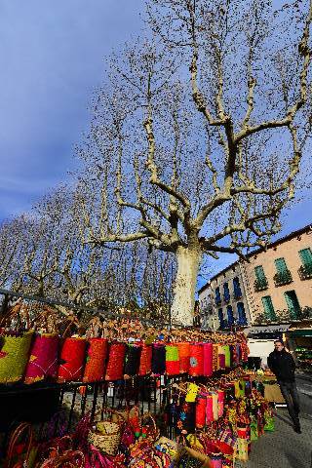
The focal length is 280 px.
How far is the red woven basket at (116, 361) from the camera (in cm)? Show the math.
Edge pixels: (118, 342), (113, 381)
Real size ≈ 40.2 cm
Size in the image = √((118 − 113)² + (381 − 342)²) = 39 px
Distance = focal length × real size / size in the image = 280 × 40.2 / 39 = 288.6 cm
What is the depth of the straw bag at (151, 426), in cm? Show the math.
Edge pixels: (150, 413), (150, 440)
Real size ≈ 31.4 cm
Size in the image = 440 − 413 = 27 px
Distance = focal length × real size / size in the image = 280 × 31.4 / 27 = 325.6 cm
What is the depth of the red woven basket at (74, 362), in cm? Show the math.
Edge pixels: (75, 337), (69, 381)
Real size ≈ 39.0 cm
Size in the image = √((75 − 69)² + (381 − 337)²) = 44 px
Distance = focal length × real size / size in the image = 280 × 39.0 / 44 = 248.2 cm
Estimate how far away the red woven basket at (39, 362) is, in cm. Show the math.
Edge pixels: (46, 334), (39, 381)
Real size ≈ 38.0 cm
Size in the image = √((46 − 39)² + (381 − 334)²) = 48 px
Distance = focal length × real size / size in the image = 280 × 38.0 / 48 = 221.7 cm
